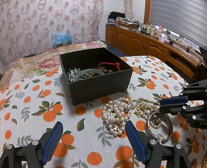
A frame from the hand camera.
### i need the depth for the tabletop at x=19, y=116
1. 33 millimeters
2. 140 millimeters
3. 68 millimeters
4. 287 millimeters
2

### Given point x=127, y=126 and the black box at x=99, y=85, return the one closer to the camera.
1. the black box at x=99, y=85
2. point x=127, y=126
2

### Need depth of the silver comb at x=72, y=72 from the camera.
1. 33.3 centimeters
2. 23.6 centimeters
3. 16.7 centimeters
2

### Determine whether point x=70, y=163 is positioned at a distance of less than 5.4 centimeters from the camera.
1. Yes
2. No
2

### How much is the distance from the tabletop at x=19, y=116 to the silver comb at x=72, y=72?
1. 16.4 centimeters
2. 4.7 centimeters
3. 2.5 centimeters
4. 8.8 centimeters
1

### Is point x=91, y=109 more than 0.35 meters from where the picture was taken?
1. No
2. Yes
1

